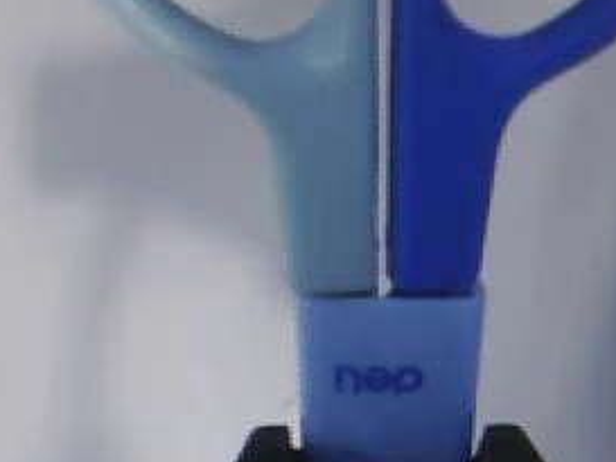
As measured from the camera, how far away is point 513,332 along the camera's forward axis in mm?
197

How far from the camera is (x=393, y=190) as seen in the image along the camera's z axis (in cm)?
9.9

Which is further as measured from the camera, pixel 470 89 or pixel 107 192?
pixel 107 192

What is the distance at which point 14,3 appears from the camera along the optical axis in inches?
8.04

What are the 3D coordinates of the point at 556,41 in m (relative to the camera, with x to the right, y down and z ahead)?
(0.022, -0.017, 0.095)

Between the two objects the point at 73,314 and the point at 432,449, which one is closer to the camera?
the point at 432,449

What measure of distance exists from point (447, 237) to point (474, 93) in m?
0.014

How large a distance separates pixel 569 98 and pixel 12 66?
10.0 cm

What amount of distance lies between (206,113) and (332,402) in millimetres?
106

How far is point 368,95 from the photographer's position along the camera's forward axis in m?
0.096

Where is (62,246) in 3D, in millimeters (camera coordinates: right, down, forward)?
(-44, 3, 203)

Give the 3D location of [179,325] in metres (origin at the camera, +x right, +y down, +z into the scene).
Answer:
(-0.023, 0.017, 0.202)

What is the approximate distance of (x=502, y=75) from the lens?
0.312 feet

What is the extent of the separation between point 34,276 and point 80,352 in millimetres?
16

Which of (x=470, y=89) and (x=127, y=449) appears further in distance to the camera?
(x=127, y=449)

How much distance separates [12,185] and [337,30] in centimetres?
12.3

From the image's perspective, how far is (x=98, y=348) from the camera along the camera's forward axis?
20.3 cm

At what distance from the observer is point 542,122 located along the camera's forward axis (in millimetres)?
197

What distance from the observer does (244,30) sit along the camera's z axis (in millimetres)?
201

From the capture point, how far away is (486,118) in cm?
9.6

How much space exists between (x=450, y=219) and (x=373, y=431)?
0.072 feet
